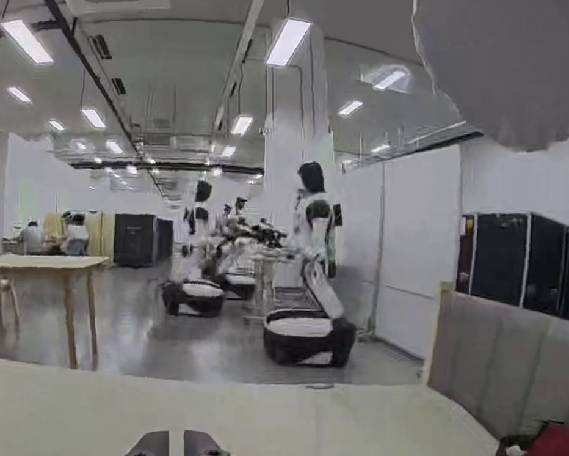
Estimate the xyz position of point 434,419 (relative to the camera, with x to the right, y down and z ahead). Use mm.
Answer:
(483, 520, 883)

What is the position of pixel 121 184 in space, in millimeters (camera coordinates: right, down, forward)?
(-3702, -1116, 7407)

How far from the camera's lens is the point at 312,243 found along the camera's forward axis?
2523 millimetres

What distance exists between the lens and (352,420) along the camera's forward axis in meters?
0.858

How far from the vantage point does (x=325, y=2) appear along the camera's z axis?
517.4cm

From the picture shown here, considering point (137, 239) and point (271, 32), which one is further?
point (137, 239)

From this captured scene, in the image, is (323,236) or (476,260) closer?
(323,236)

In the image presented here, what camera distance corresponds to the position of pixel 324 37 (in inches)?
246.87

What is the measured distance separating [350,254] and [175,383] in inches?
124.04

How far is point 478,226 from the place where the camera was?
4.154 metres

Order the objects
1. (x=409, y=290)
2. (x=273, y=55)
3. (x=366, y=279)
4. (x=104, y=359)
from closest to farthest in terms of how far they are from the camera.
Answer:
(x=104, y=359) < (x=409, y=290) < (x=366, y=279) < (x=273, y=55)

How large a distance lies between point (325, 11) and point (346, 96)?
276.4cm

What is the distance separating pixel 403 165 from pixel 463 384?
2.534 metres

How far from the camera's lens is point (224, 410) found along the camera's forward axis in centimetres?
84.5

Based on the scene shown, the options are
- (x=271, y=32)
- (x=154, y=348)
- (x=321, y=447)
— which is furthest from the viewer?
(x=271, y=32)

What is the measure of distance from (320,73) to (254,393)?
6.312 m

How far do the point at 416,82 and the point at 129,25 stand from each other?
20.139ft

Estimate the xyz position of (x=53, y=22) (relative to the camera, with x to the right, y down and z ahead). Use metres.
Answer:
(-2.631, -2.814, 3.300)

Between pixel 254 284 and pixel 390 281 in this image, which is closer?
pixel 390 281

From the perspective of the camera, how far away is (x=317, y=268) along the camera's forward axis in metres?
2.621

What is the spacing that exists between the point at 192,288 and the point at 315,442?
312.6 centimetres

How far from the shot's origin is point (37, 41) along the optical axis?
3.215m

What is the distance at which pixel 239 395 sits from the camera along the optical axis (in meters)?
0.949
